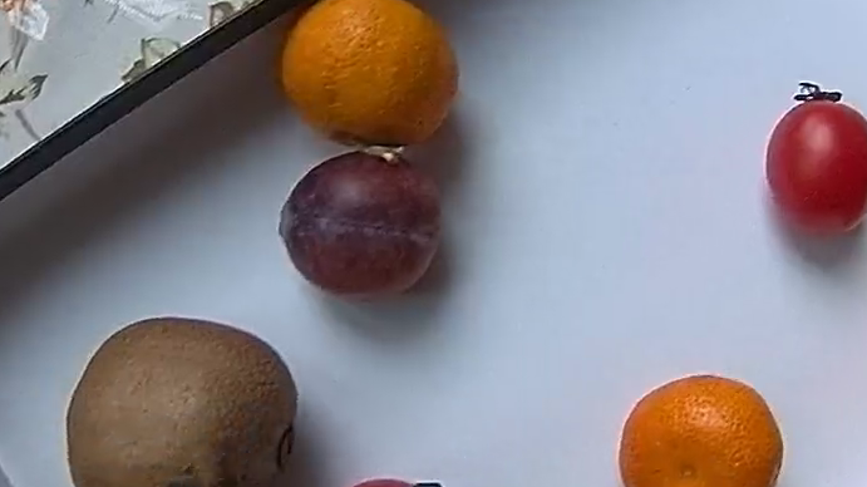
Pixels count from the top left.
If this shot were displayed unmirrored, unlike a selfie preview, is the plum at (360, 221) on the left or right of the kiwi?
right
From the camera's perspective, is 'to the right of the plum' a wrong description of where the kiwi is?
yes
